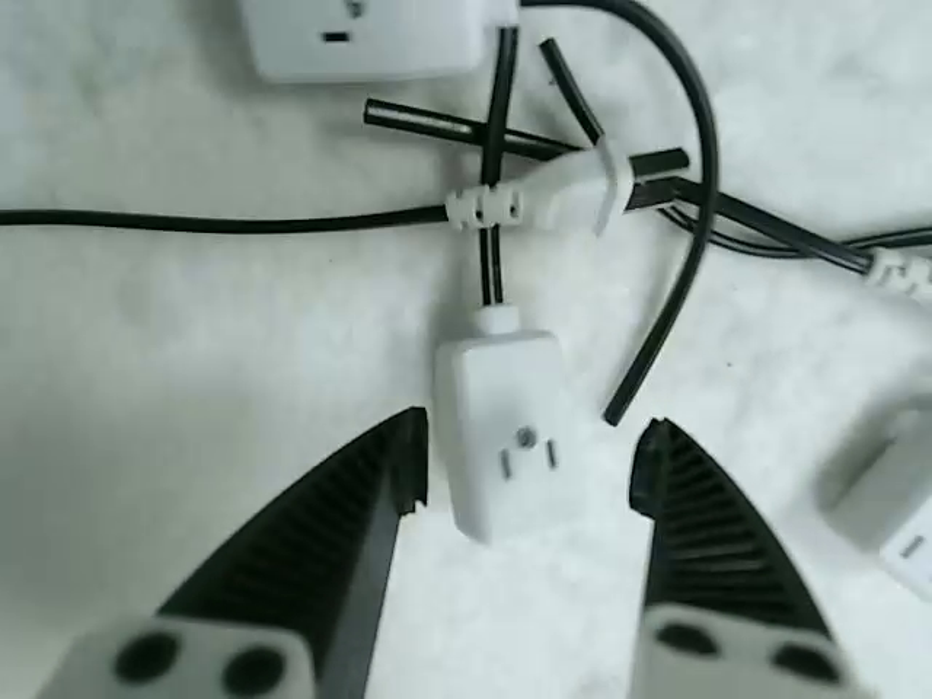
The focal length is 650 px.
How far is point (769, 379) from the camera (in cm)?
17.6
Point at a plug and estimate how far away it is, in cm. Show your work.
Pixel: (506, 430)
Endpoints: (483, 310), (528, 531)
Span in pixels = √((528 - 483)² + (531 - 310)²) = 226 px
Physical span ≈ 5.6 cm
Distance = focal length · physical span / span in pixels = 650 · 5.6 / 226 = 16.1 cm
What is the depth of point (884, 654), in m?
0.194
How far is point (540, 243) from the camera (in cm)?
16.6
